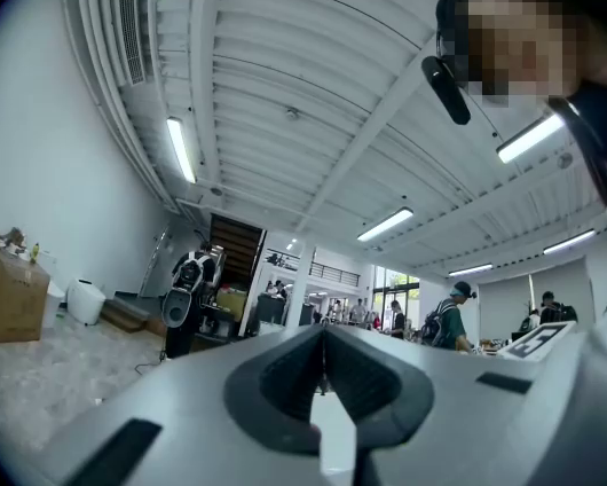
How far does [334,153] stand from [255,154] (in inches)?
40.81

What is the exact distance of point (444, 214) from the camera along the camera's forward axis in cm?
215.5

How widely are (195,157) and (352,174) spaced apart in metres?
2.371

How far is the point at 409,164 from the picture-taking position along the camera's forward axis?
5.395 ft

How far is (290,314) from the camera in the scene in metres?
3.143

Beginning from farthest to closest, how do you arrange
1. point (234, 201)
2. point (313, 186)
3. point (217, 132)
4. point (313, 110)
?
point (234, 201) > point (313, 186) > point (217, 132) > point (313, 110)

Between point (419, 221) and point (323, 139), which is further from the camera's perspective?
point (419, 221)

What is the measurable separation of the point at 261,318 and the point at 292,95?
3.513 m

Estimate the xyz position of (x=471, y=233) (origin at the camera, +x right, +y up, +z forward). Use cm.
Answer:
(308.4, 17.2, 232.7)

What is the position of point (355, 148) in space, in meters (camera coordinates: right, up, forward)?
(0.503, 0.949, 1.532)

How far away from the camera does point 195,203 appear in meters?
3.250

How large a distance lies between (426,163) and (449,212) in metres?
1.110

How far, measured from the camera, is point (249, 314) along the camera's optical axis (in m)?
3.238

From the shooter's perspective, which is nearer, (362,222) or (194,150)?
(194,150)

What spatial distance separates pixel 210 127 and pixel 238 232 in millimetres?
2571

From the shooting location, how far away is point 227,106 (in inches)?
59.10

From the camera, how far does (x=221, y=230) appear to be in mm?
3991

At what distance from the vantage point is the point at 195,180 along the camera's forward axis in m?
2.311

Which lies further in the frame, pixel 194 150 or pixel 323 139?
pixel 194 150

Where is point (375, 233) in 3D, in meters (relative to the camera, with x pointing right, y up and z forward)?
(1.157, 0.158, 2.633)

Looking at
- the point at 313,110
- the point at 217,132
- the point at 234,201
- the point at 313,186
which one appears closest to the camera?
the point at 313,110

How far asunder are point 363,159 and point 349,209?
105.0cm

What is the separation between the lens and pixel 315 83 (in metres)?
1.161
